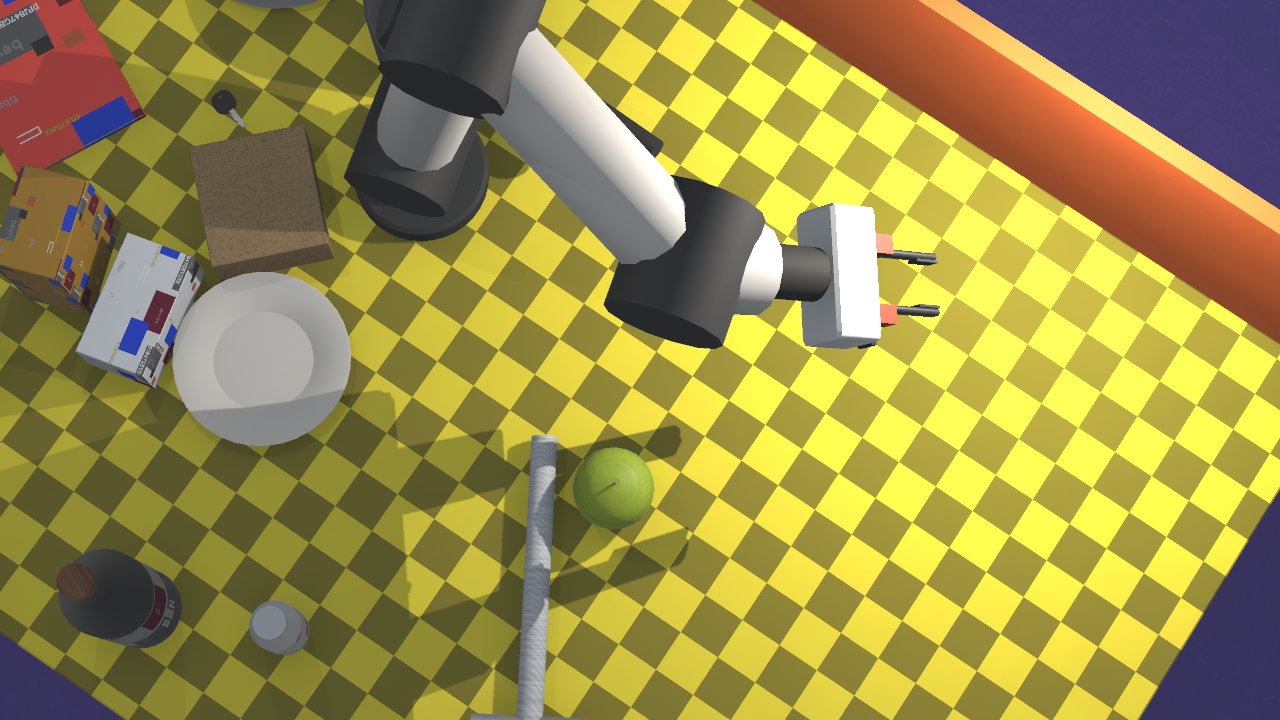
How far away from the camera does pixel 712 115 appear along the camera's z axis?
2170 mm

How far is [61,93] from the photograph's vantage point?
2.13m

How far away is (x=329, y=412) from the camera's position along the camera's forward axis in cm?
208.0

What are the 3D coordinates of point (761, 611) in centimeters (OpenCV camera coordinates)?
(11.7, 24.2, 208.0)

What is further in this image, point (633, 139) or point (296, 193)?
point (296, 193)

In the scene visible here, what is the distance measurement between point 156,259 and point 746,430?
59.0 centimetres

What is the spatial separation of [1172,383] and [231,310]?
0.93 meters

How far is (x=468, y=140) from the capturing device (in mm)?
2014

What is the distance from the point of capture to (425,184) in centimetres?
197.4

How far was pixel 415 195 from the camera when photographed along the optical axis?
1.99 meters

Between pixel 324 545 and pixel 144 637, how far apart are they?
19.8 cm

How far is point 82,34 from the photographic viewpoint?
2.15m

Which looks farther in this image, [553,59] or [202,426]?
[202,426]

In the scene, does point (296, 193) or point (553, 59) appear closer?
point (553, 59)

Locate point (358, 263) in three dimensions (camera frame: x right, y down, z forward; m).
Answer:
(-0.277, -0.095, 2.125)

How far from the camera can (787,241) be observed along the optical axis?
7.052 feet

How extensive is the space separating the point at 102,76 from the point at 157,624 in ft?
1.83
